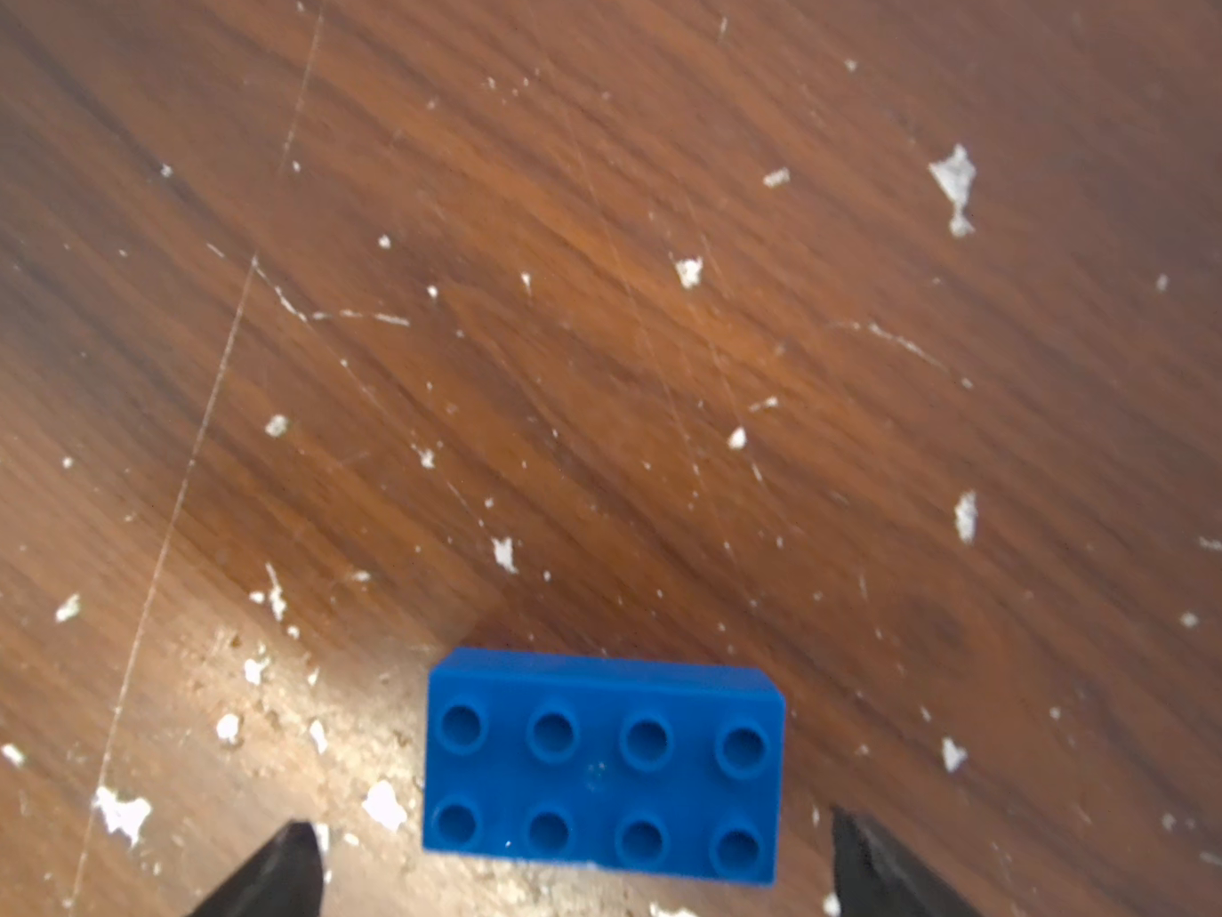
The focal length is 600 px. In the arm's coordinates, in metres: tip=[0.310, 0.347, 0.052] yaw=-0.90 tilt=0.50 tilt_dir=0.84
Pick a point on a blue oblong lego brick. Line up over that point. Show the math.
Blue oblong lego brick: at (599, 765)
Going straight down, the gripper lands at: (567, 839)
Gap right in the picture ≈ 0.006 m
Gap up in the picture ≈ 0.012 m
Picture right, in the arm's axes = (cos(yaw), sin(yaw)) = (cos(-0.90), sin(-0.90)) = (0.622, -0.783)
Picture up, in the arm's axes = (-sin(yaw), cos(yaw)) = (0.783, 0.622)
Move = gap right × picture right + gap up × picture up = 0.006 × (0.622, -0.783) + 0.012 × (0.783, 0.622) = (0.013, 0.003) m
Target = tip + move = (0.310, 0.347) + (0.013, 0.003) = (0.323, 0.350) m
Length of the move = √(0.013² + 0.003²) = 0.013 m
Lined up before the move (within 0.02 m)? 0.013 < 0.02, so yes
